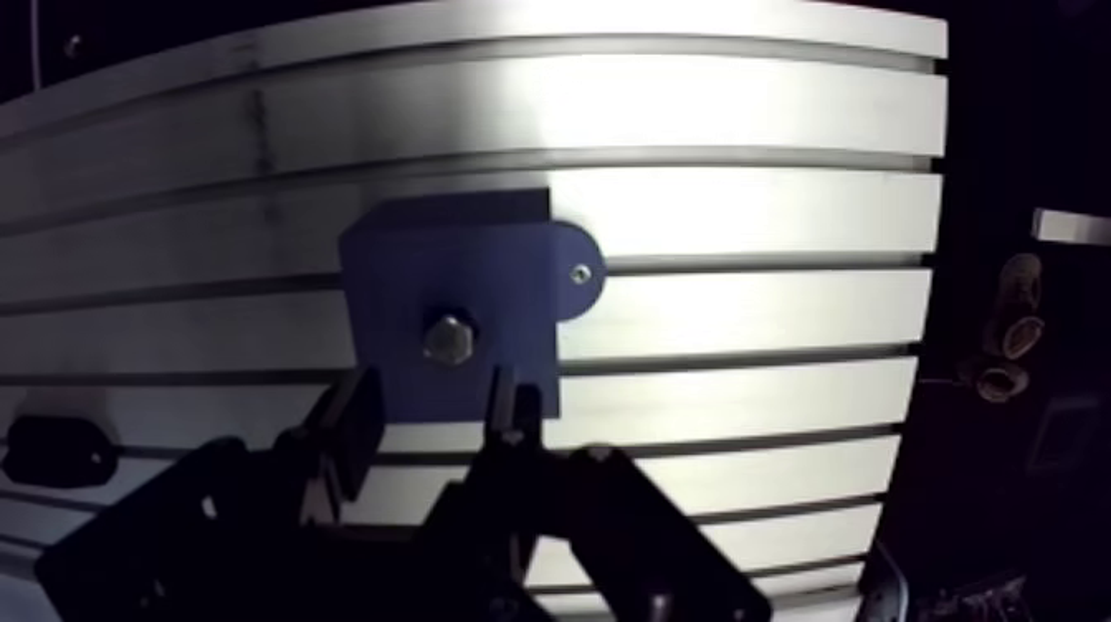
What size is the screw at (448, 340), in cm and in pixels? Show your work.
True size ≈ 1.7 cm
Edges: (448, 315), (448, 364)
Size in pixels = 364 - 315 = 49 px
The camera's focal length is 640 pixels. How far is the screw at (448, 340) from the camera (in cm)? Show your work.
Depth = focal length × true size / size in pixels = 640 × 1.7 / 49 = 22.2 cm
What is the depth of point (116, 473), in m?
0.335
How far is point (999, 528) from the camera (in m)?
1.594
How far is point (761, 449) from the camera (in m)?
0.326
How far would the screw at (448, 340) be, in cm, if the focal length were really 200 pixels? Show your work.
Depth = focal length × true size / size in pixels = 200 × 1.7 / 49 = 6.9 cm
